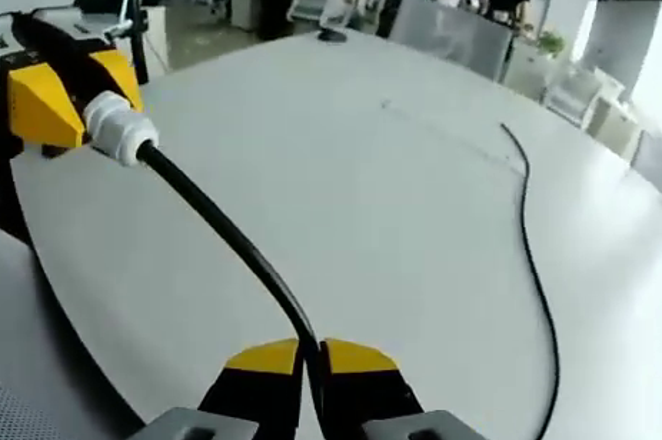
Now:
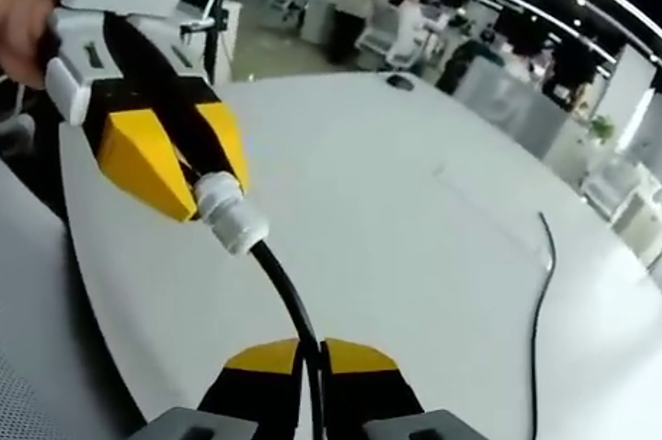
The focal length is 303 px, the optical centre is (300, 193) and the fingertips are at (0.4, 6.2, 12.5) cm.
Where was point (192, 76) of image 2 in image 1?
[88, 38]
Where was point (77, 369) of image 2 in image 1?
[66, 381]
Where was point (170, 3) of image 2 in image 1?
out of view
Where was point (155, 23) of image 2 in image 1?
[57, 12]
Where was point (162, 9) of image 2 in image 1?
out of view
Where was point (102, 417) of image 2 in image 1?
[93, 419]
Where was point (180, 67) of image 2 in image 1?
[78, 34]
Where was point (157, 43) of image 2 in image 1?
[60, 25]
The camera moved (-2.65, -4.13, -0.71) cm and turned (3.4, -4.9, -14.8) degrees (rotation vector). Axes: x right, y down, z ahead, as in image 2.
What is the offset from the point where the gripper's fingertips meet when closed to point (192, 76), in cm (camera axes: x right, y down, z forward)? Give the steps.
In image 1: (88, 38)
Lens distortion: too large to triangulate
Depth by eye ≈ 13.4 cm
Right of the camera ≈ -5.3 cm
Down from the camera ≈ -5.8 cm
Offset = (right, down, depth) - fingertips = (-5.3, -5.8, 13.4) - (0.4, 6.2, 12.5) = (-5.7, -12.0, 0.9) cm
Between the fingers? no
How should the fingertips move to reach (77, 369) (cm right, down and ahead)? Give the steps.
In image 1: (66, 381)
Lens distortion: too large to triangulate
Depth by eye ≈ 18.0 cm
Right of the camera ≈ -19.9 cm
Down from the camera ≈ 15.7 cm
Offset = (right, down, depth) - fingertips = (-19.9, 15.7, 18.0) - (0.4, 6.2, 12.5) = (-20.3, 9.5, 5.5) cm
Between the fingers? no
